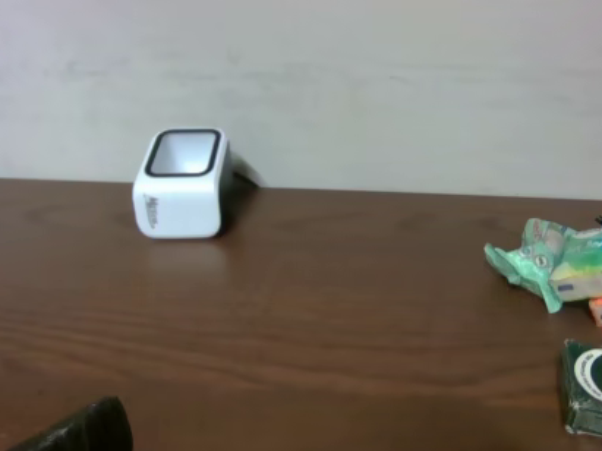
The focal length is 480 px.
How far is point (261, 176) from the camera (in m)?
0.625
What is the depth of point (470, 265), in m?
0.466
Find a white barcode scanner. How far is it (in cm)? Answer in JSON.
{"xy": [185, 173], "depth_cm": 49.9}
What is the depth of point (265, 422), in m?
0.304
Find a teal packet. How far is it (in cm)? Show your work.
Position in the image: (528, 265)
Edge pixels: (486, 256), (554, 267)
Apparent size = sqrt((554 - 486)**2 + (267 - 256)**2) = 69 px
Real size ~ 5.9 cm
Depth = focal length * real size / apparent size = 480 * 5.9 / 69 = 41.0 cm
